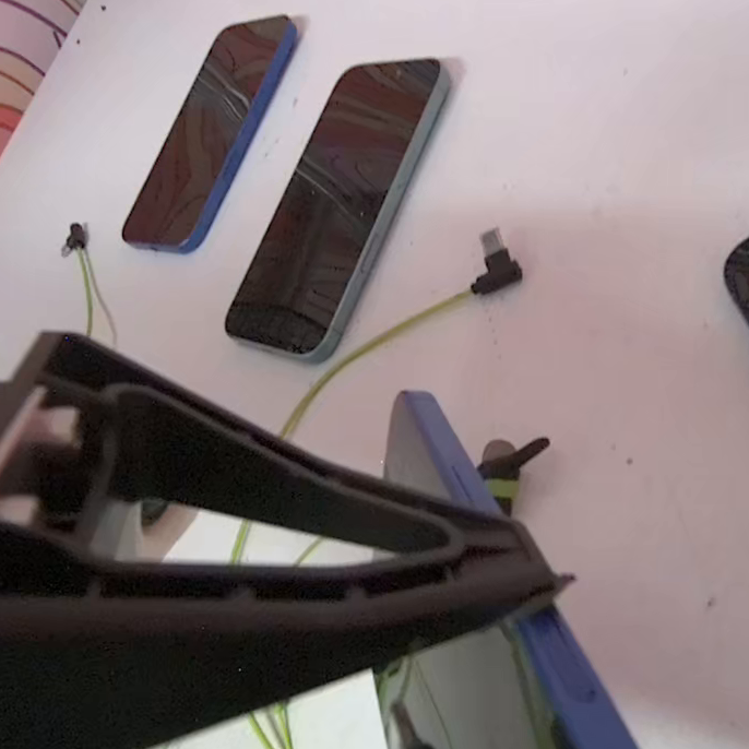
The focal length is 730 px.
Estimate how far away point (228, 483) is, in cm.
11.7
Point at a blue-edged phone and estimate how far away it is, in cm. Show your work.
Position in the image: (203, 153)
Edges: (155, 248), (268, 17)
Apparent size = √((268 − 155)² + (248 − 17)²) = 257 px
Real size ≈ 15.0 cm
Distance from the camera = focal length × real size / apparent size = 730 × 15.0 / 257 = 42.6 cm
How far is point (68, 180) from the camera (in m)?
0.521
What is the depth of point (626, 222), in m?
0.273
